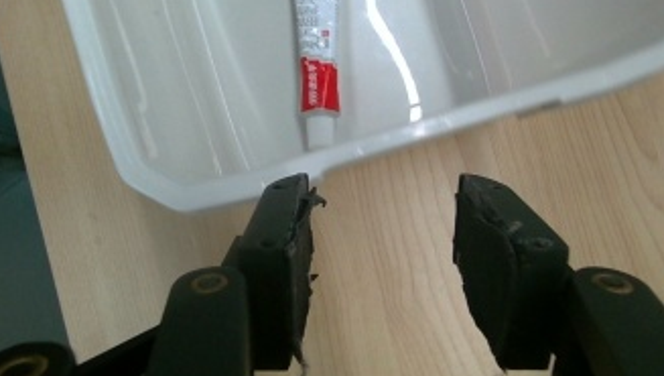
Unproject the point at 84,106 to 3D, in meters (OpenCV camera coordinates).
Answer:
(-0.141, -0.046, 0.256)

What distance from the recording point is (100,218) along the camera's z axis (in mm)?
252

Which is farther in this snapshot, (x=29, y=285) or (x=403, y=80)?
(x=29, y=285)

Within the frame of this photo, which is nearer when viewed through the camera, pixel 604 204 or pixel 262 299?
pixel 262 299

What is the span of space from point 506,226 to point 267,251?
42mm

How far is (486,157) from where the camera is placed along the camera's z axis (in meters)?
0.250

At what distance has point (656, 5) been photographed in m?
0.251

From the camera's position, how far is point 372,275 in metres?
0.248

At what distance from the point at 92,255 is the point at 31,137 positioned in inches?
2.98

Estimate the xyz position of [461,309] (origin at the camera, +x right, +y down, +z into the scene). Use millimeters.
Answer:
(74, 69, 246)

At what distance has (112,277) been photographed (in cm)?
25.0

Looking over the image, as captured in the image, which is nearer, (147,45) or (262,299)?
(262,299)

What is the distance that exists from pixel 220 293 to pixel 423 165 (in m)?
0.197

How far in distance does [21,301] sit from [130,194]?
175mm

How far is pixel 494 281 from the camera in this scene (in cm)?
8.0

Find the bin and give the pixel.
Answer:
(183,192)

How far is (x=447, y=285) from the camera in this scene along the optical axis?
0.810 feet

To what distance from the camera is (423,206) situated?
249 mm
